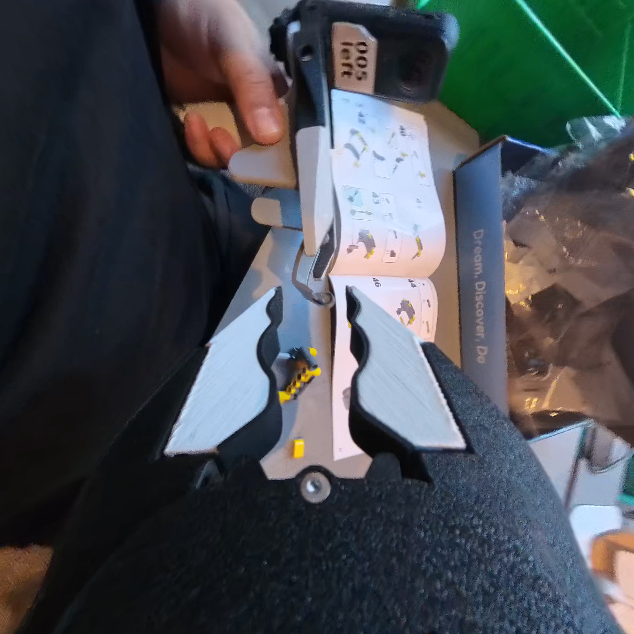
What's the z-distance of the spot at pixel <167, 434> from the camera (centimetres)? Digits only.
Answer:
6.5
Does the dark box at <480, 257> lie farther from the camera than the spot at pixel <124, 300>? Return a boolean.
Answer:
true
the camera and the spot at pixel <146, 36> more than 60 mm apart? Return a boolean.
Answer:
true
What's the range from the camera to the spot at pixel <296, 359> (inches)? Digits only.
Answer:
9.2
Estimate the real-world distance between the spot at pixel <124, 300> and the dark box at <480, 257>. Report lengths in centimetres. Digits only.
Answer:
32.8
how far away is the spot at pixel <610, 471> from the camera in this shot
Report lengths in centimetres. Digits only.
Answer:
47.0
